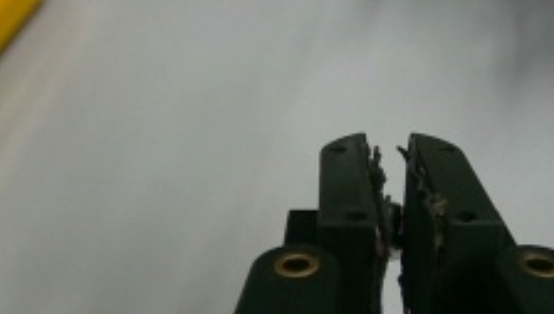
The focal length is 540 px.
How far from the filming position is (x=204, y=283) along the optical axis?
192 millimetres

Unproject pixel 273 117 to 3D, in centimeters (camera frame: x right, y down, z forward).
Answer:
(-0.1, -1.7, 23.8)

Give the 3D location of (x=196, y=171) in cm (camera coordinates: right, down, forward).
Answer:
(-3.1, 0.6, 22.0)

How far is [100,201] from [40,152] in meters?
0.035

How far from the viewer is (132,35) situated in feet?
0.864

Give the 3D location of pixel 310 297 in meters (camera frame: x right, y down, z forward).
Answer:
(0.004, 0.018, 0.066)

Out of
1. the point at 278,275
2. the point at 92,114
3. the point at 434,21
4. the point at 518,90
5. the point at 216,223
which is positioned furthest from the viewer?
the point at 434,21

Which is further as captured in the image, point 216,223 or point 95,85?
point 95,85

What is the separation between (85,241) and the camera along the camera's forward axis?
0.200 m

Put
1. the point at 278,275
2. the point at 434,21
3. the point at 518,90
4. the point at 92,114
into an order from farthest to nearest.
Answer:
the point at 434,21 → the point at 518,90 → the point at 92,114 → the point at 278,275

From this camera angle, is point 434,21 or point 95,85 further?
point 434,21

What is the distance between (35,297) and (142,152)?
0.219ft

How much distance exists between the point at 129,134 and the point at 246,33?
7.9 centimetres

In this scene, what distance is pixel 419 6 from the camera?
28.8 centimetres

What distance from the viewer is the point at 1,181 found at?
0.213 m

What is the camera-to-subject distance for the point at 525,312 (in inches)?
2.36

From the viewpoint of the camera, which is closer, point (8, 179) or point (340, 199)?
point (340, 199)

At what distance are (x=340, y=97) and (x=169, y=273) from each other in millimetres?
109

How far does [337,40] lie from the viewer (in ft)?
0.881

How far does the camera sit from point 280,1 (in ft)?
0.931

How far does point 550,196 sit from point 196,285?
0.494 feet

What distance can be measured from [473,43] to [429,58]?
0.097 feet

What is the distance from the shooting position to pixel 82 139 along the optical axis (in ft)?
0.744
